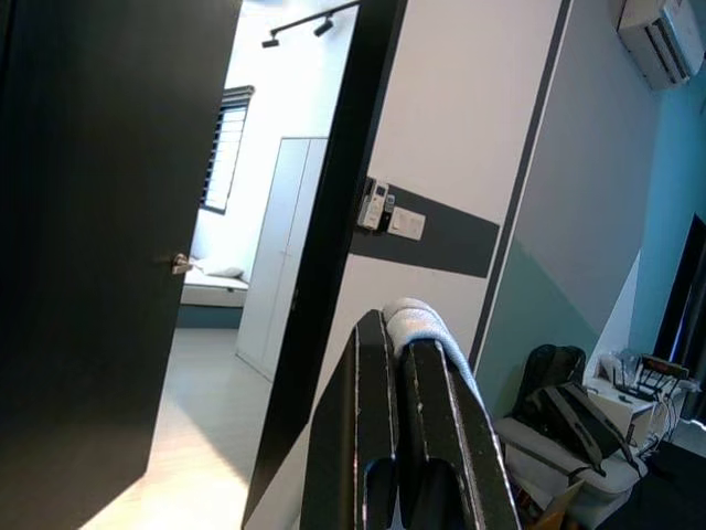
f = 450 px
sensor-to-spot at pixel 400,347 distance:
0.09 m
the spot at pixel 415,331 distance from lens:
0.09 m
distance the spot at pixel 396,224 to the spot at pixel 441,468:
1.16 m
